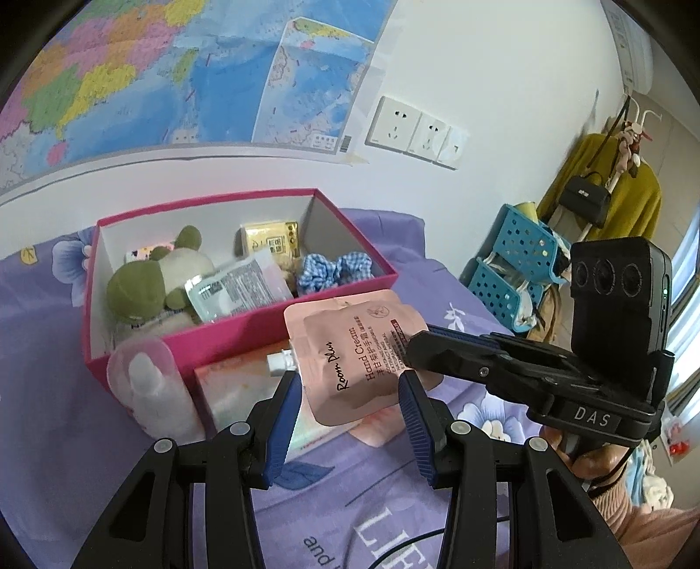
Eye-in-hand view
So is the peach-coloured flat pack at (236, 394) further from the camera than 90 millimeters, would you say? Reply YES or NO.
YES
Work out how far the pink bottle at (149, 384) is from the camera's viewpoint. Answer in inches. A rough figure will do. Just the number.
4
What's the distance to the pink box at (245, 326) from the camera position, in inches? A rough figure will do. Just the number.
7
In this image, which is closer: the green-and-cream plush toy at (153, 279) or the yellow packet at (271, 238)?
green-and-cream plush toy
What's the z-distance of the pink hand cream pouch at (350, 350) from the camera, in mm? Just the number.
136
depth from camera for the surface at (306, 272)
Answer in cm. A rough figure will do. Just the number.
25
